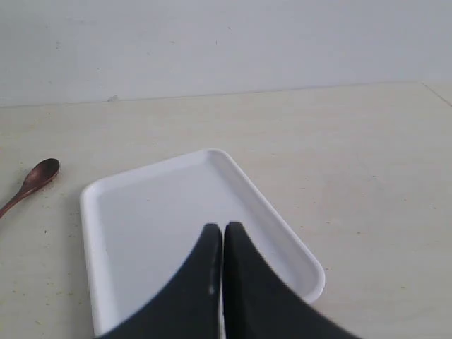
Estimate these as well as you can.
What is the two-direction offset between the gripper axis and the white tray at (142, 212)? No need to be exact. It's 0.09 meters left and 0.14 meters down in the gripper's frame.
